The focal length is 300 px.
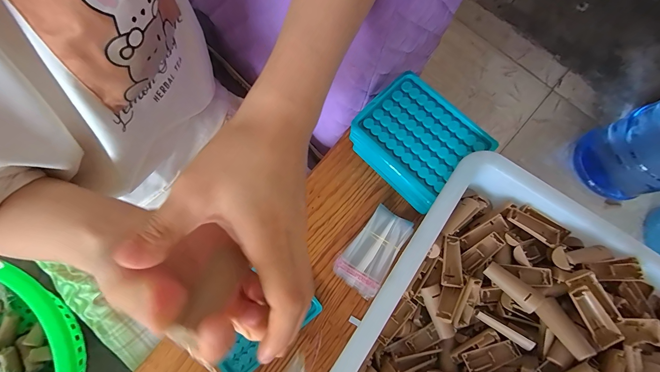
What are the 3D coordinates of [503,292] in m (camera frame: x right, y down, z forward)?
(0.165, 0.101, 0.285)

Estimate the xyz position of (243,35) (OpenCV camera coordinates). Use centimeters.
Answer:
(-12.2, -21.3, 42.6)

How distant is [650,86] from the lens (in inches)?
37.78

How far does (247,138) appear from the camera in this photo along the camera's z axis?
6.24 inches

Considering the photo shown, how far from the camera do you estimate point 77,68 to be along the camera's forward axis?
0.20 meters

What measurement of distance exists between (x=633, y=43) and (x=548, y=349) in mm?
1349

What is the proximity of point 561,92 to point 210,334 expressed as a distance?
1278 millimetres

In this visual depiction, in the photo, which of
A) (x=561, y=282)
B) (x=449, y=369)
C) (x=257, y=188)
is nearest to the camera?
(x=257, y=188)

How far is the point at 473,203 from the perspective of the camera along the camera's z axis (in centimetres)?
31.1

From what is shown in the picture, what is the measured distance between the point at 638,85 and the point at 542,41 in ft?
1.07

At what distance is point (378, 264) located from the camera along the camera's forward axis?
14.78 inches

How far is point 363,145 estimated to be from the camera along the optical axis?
0.35m

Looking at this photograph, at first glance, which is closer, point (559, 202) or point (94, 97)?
point (94, 97)

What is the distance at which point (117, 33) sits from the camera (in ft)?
0.64

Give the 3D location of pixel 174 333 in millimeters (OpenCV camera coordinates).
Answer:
(-68, 64, 131)

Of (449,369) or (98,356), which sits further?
(98,356)

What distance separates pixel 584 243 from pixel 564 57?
110.8 centimetres

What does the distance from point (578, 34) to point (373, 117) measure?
1154 mm

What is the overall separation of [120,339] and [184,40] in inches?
14.57

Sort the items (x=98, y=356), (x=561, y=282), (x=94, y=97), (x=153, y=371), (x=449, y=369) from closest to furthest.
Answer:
1. (x=94, y=97)
2. (x=561, y=282)
3. (x=449, y=369)
4. (x=153, y=371)
5. (x=98, y=356)

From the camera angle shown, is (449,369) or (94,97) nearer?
(94,97)

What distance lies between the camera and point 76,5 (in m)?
0.17

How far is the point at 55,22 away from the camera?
0.576 ft
